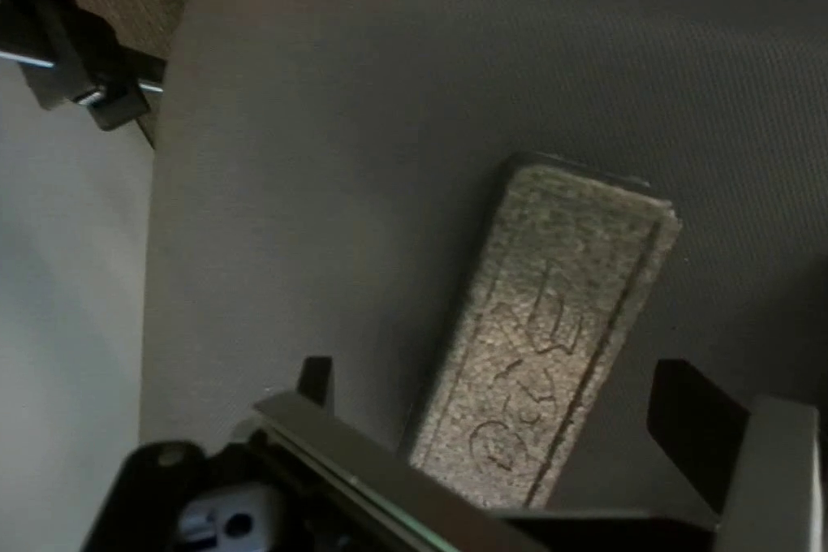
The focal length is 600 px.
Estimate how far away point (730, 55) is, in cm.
18.2
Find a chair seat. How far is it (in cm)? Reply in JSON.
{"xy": [265, 283], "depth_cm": 22.2}
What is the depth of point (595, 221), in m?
0.19
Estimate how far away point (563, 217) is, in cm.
19.3
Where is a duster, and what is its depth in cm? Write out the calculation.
Pixel: (549, 324)
Edges: (462, 299), (609, 371)
Size in pixels = √((609 - 462)² + (371 - 299)²) = 164 px
Real size ≈ 5.5 cm
Depth = focal length × real size / size in pixels = 600 × 5.5 / 164 = 20.1 cm
